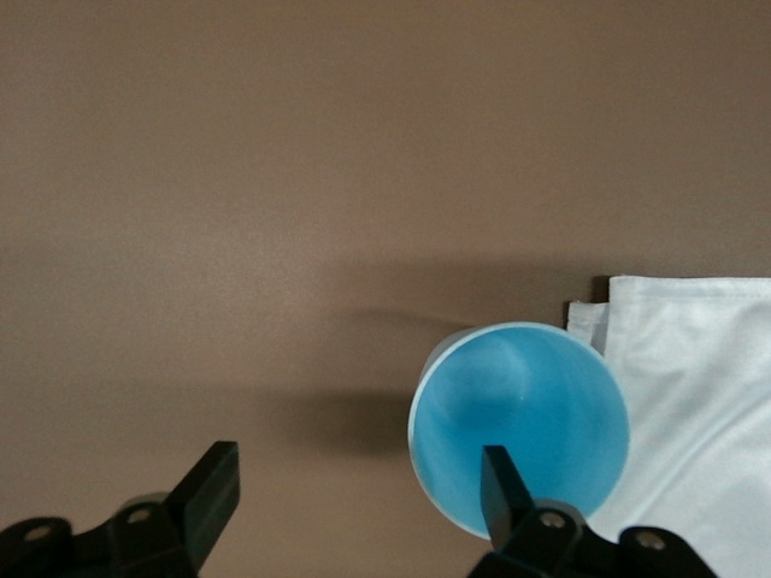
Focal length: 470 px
Input: What is the vertical displacement of the cloth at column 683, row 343 from the gripper axis in the end effector's frame? Use a full sentence.
Output: In the gripper's frame, the cloth sits relative to its pointing line, up or down, at 3 cm up.
Input: Along the gripper's pointing direction, how far is the fingertip plane from the cloth? Use a full sentence.
Output: The approach-axis offset between the TCP and the cloth is 7 cm.
Input: If I wanted my jaws lined up with the cloth, how far would I slide sideways? Use a full sentence.
Output: Centering the tool tip on the cloth calls for a sideways translation of 16 cm to the right.
